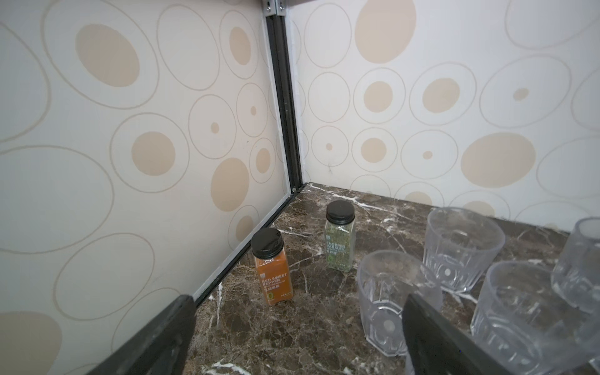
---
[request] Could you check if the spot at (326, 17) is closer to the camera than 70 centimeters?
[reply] Yes.
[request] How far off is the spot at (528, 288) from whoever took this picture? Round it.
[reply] 24 centimeters.
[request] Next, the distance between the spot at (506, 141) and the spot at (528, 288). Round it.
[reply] 26 centimeters.
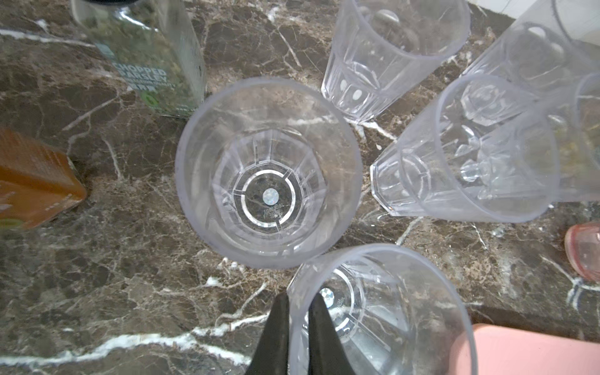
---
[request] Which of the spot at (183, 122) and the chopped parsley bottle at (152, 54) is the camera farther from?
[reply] The spot at (183, 122).
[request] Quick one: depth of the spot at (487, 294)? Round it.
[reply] 20 centimeters.
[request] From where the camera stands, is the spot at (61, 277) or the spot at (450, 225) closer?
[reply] The spot at (61, 277).
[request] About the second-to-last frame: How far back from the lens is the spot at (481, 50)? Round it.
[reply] 34 centimeters.
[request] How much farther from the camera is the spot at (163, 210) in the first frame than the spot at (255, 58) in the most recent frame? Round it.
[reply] 12 centimeters.
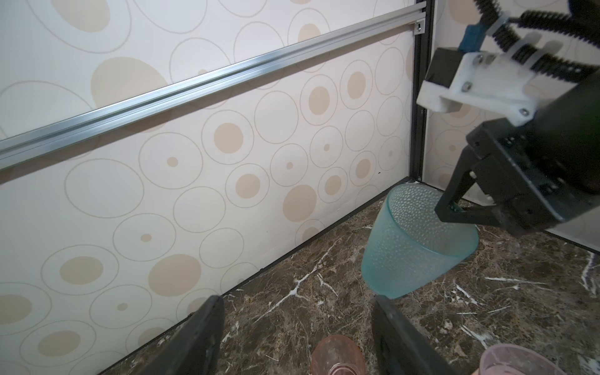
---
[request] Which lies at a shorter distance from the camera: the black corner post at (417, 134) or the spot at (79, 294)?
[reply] The spot at (79, 294).
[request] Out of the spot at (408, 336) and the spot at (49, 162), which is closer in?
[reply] The spot at (408, 336).
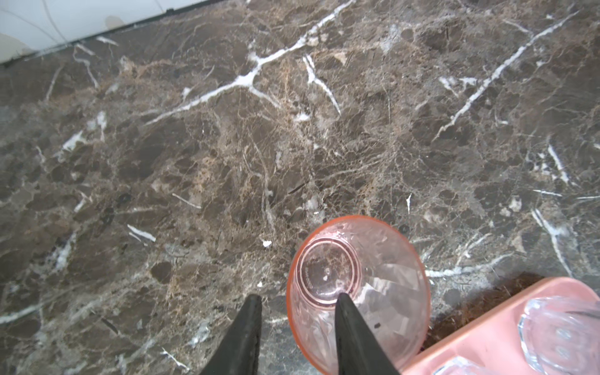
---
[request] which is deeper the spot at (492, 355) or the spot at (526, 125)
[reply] The spot at (526, 125).
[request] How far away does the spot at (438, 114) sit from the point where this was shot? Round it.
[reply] 22 centimeters.
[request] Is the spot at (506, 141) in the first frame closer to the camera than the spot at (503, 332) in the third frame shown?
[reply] No.
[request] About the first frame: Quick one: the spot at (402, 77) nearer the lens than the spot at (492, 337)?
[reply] No.
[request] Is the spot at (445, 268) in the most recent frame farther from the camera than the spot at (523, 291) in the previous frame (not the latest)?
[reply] No.
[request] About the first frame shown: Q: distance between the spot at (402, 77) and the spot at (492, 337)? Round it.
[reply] 40 centimeters.
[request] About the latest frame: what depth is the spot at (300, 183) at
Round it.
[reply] 19 centimeters.
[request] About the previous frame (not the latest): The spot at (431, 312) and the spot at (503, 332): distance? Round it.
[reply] 10 centimeters.
